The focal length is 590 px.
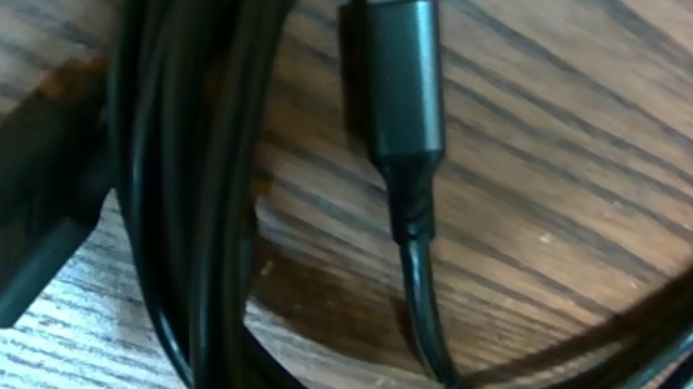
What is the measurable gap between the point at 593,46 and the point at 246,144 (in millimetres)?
54

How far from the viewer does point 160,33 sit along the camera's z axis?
0.242 feet

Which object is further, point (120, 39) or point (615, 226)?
point (615, 226)

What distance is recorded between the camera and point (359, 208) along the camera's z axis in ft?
0.321

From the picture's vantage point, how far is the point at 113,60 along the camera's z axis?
0.245 feet

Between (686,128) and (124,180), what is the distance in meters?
0.089

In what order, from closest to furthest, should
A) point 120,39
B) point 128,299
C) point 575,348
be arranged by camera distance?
1. point 120,39
2. point 128,299
3. point 575,348

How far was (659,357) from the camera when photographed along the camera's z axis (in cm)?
11.6

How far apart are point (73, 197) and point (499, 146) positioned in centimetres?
6.5

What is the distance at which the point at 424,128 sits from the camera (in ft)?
0.283

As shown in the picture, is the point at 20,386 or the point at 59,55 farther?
the point at 20,386

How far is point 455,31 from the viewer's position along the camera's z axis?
88mm

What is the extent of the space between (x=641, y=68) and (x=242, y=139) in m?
0.062

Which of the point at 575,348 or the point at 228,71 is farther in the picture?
the point at 575,348

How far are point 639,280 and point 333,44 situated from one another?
0.074 meters

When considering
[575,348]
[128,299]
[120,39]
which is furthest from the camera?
[575,348]

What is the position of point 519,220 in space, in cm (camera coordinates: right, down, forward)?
(2.9, 0.5, 10.5)

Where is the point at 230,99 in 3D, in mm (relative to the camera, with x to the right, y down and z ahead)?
(-15, -12, 75)

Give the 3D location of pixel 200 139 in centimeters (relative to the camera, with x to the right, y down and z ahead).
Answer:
(-2.0, -0.7, 7.8)

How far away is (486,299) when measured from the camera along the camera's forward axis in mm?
111

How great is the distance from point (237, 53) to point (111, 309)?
2.04 inches

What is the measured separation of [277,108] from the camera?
0.088 meters

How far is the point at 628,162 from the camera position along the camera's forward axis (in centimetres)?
10.4
